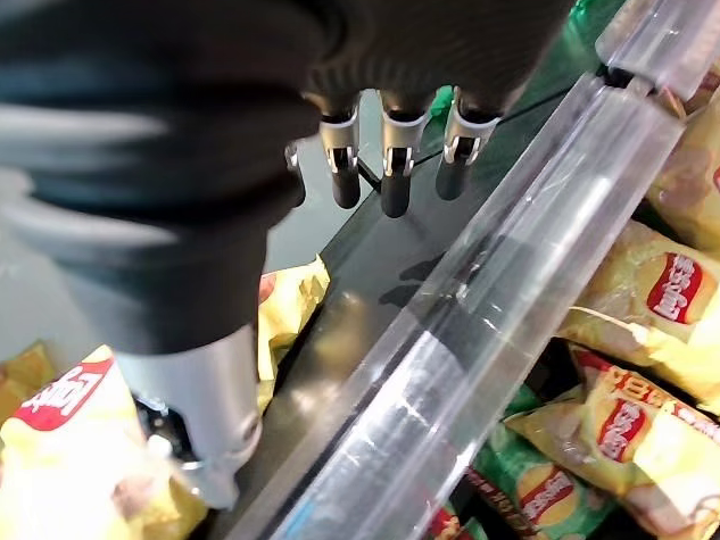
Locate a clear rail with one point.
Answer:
(486, 325)

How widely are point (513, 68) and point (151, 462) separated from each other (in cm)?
21.7

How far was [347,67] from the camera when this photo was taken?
0.222 feet

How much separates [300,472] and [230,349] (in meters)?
0.057

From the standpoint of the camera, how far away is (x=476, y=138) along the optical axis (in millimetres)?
132

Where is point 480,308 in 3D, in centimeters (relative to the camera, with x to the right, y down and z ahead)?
(3.9, 1.3, 11.8)

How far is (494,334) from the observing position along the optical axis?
11.4 centimetres

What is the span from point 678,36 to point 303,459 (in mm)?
190

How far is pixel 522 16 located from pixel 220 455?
106 millimetres

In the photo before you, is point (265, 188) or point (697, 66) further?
point (697, 66)

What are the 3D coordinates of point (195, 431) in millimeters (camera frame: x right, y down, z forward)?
(-35, 34, 74)

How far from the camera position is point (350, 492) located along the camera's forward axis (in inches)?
3.91

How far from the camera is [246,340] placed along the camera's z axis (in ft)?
0.233

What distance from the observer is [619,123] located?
12.8 cm

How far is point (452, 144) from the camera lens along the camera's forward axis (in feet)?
0.465

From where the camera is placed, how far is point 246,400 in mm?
78

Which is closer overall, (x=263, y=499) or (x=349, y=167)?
(x=263, y=499)

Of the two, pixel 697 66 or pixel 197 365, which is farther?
pixel 697 66
